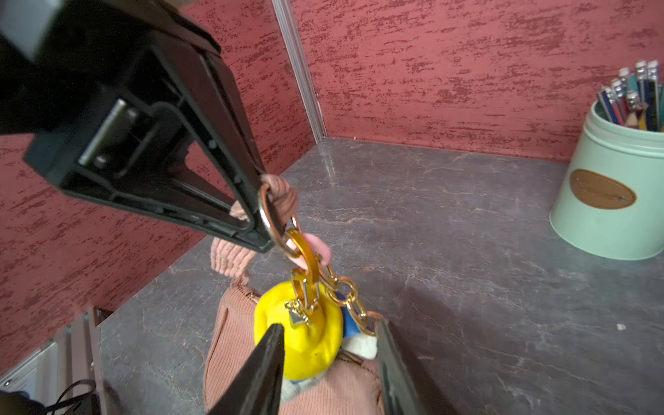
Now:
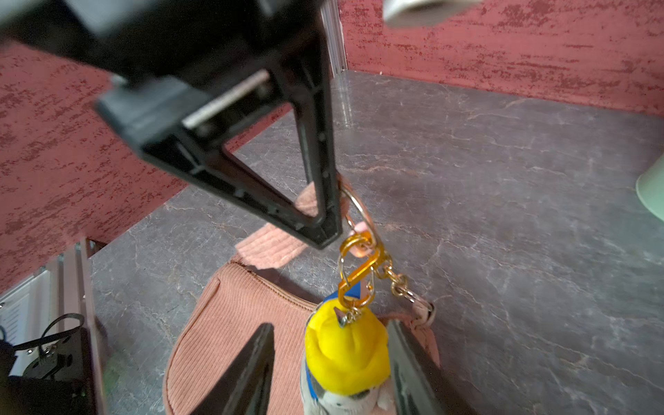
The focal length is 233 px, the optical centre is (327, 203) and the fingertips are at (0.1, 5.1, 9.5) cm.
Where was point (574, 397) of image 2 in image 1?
[515, 394]
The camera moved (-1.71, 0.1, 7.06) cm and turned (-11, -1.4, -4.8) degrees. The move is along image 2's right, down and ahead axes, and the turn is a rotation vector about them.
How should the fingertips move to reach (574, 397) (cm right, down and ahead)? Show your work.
In image 1: (515, 394)
Lens distortion: small
With the camera's turn undone = (515, 394) rotated by (11, 1.4, 4.8) degrees = (486, 344)
Parallax in x = 486 − 574 = -88 px
Pixels from centre = 486 − 327 = 159 px
Depth = (focal length × move right − pixels from centre × move ahead) / parallax = (233 × (-1.71) − 159 × 7.06) / (-88) = (-398.43 − 1122.54) / (-88) = -1520.97 / (-88) = 17.3 cm
Right of the camera ≈ 18.4 cm
Down from the camera ≈ 13.5 cm
Offset = (right, down, depth) − fingertips = (18.4, 13.5, 17.3) − (0.1, 5.1, 9.5) = (18.3, 8.4, 7.8) cm
If I closed now, would that point be between the fingertips? no
